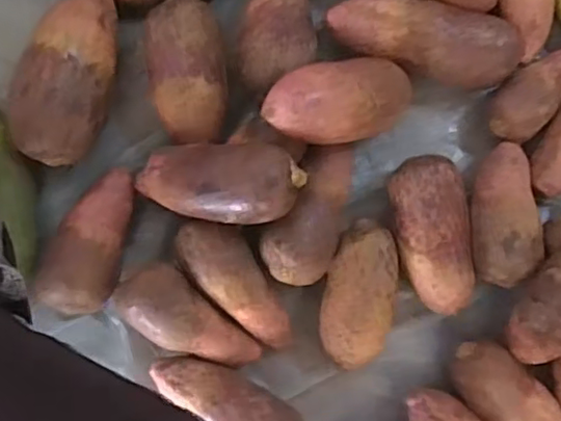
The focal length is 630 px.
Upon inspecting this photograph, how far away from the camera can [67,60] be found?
0.535 metres

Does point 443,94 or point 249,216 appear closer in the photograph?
point 249,216

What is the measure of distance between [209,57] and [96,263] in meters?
0.209

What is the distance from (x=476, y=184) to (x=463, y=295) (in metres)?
0.116

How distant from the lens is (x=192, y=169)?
1.786 feet

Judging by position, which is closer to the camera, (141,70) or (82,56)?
(82,56)

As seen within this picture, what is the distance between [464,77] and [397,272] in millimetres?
202

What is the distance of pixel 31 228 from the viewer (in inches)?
22.84

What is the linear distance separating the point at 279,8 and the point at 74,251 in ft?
0.941

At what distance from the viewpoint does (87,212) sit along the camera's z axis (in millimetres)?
565

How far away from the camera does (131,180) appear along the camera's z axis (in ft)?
1.939

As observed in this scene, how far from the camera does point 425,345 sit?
0.651 metres

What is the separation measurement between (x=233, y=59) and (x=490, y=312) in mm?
379

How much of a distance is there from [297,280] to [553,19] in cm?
37.4

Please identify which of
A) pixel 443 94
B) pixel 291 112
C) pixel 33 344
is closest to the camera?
pixel 33 344

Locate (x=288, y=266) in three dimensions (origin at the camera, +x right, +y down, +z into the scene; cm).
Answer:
(0.6, 5.2, 57.5)

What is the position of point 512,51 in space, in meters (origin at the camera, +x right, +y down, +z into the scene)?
(0.217, -0.148, 0.613)

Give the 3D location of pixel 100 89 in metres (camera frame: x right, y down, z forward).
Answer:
(-0.159, -0.105, 0.554)

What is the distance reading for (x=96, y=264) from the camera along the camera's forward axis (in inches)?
21.66

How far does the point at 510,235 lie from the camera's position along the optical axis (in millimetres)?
599

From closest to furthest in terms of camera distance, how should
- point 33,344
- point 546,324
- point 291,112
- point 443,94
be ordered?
point 33,344, point 291,112, point 546,324, point 443,94

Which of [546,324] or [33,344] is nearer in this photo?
[33,344]

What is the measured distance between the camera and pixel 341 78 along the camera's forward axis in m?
0.542
